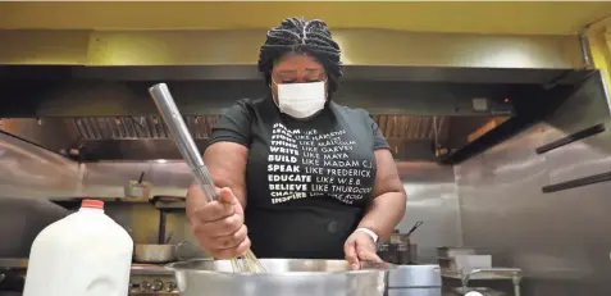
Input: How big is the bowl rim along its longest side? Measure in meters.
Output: 0.45 meters
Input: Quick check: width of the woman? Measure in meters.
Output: 0.57 meters
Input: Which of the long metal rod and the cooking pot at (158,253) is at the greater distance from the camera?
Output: The cooking pot
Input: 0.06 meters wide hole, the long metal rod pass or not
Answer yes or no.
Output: Yes
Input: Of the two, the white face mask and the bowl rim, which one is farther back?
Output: The white face mask
